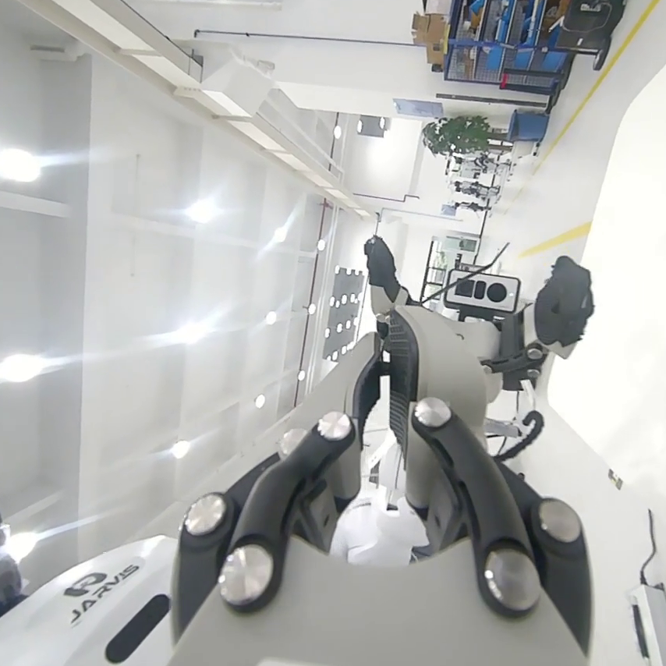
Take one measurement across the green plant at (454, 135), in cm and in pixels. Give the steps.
Physical size ≈ 102.3 cm
Opposite edges: (423, 138), (491, 132)
Size in the image = √((491 − 423)² + (138 − 132)²) = 68 px
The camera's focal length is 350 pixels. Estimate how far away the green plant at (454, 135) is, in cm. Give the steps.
Distance from the camera = focal length × physical size ÷ size in the image = 350 × 102.3 ÷ 68 = 526.5 cm
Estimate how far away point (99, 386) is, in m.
3.974
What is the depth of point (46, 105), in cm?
364.3
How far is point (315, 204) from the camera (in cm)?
745.1
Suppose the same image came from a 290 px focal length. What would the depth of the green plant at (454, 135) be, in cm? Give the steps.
Distance from the camera = focal length × physical size ÷ size in the image = 290 × 102.3 ÷ 68 = 436.3 cm
